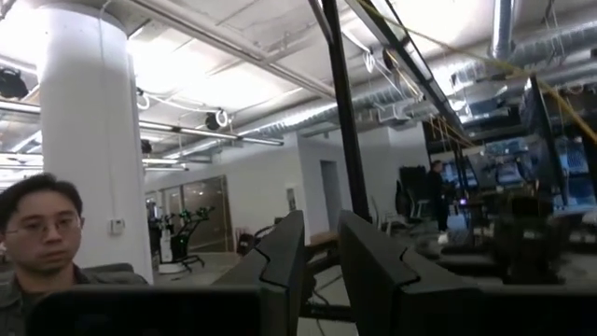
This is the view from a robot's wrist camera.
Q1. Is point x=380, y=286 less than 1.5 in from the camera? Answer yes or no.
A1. no

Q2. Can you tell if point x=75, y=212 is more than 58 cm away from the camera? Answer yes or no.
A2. yes

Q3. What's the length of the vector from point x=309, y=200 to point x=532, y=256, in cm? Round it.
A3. about 529 cm

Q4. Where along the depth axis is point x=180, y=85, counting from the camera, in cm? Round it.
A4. about 406 cm

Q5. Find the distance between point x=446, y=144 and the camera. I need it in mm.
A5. about 5285 mm

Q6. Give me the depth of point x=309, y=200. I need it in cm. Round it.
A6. about 583 cm

